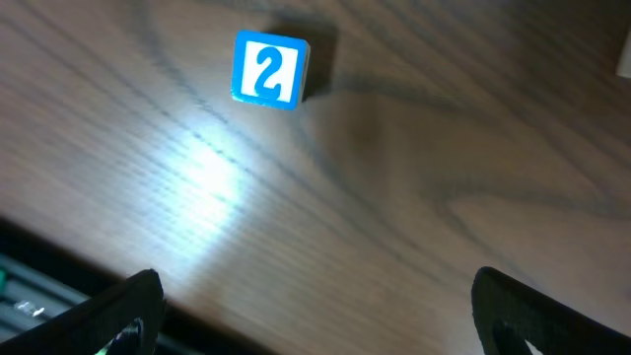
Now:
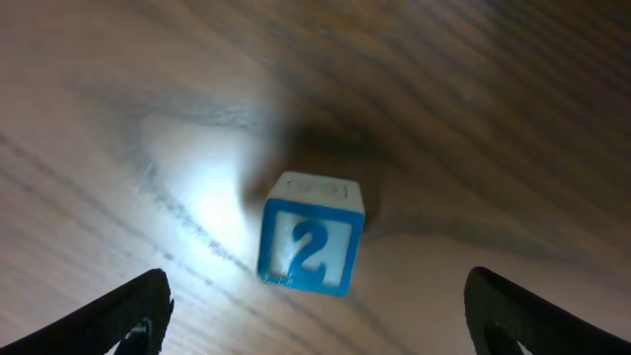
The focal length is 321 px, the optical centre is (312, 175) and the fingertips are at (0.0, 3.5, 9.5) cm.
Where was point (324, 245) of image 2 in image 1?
[279, 68]
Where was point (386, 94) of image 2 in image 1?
out of view
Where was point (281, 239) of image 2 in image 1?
[248, 64]
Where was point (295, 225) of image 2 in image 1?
[258, 51]
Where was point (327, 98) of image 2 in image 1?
out of view
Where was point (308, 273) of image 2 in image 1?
[267, 92]
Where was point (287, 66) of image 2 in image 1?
out of view
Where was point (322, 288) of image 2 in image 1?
[278, 103]
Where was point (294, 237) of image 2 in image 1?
[257, 61]
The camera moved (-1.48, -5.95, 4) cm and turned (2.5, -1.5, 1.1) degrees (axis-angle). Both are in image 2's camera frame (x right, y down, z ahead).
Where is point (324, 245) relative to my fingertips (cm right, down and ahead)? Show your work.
Same point in image 1: (279, 68)
Lens distortion: small
Corrected for the turn = (279, 68) rotated by (-2.5, 1.5, -1.1) degrees = (286, 84)
Shift in y = 84 - 245 = -161 px
Pixels from centre = 84 - 175 = -91 px
Depth = (focal length * move down - pixels from centre * move ahead) / shift = (321 * (-5.95) - (-91) * 4) / (-161) = (-1909.95 - (-364)) / (-161) = -1545.95 / (-161) = 9.6 cm
Right of the camera = (x - centre x) * depth / focal length = (324 - 312) * 9.6 / 321 = 0.4 cm
Down from the camera = (y - centre y) * depth / focal length = (245 - 175) * 9.6 / 321 = 2.1 cm
Offset = (right, down, depth) - fingertips = (0.4, 2.1, 9.6) - (0.0, 3.5, 9.5) = (0.4, -1.4, 0.1) cm
Is that point where the fingertips would close? maybe
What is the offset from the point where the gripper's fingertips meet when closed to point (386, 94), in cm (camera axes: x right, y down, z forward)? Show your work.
Same point in image 1: out of view, so can't triangulate
Depth ~ 11.3 cm
Right of the camera = (x - centre x) * depth / focal length = (386 - 312) * 11.3 / 321 = 2.6 cm
Down from the camera = (y - centre y) * depth / focal length = (94 - 175) * 11.3 / 321 = -2.9 cm
Offset = (right, down, depth) - fingertips = (2.6, -2.9, 11.3) - (0.0, 3.5, 9.5) = (2.6, -6.4, 1.8) cm
Is that point where the fingertips would close? no
